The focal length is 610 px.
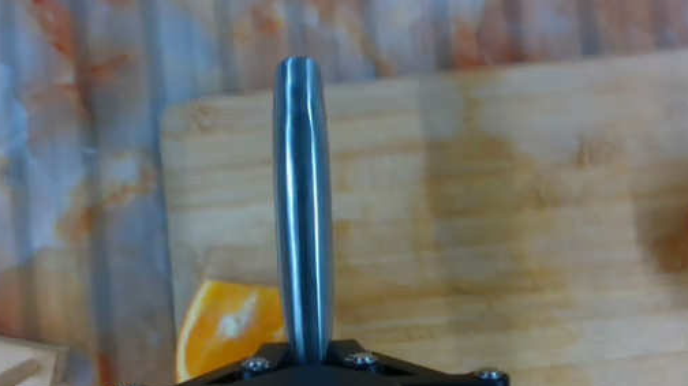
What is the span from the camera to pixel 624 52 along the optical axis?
0.35 meters

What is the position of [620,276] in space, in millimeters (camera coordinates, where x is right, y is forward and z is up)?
(143, 328, -43)

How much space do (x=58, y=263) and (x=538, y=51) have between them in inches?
11.43

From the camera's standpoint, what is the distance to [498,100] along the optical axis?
0.33 metres

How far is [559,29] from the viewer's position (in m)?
0.35

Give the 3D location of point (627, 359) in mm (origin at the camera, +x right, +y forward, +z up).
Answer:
(145, 325, -85)

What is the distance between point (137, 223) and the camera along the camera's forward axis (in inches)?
13.23

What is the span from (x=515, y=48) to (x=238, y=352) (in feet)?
0.72

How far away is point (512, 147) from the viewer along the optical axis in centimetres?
33.0

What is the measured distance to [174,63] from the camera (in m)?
0.34

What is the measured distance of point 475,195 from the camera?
32.8cm

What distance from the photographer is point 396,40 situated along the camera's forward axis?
1.138 feet

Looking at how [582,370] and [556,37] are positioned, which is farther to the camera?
[556,37]

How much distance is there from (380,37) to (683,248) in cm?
19.5

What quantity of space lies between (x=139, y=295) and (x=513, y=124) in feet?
0.73

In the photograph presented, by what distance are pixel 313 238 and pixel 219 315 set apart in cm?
15.1

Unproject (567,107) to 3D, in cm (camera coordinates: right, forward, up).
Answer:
(11.8, 33.3, 4.5)

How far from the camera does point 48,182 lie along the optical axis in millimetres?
336

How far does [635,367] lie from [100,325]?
28.2cm
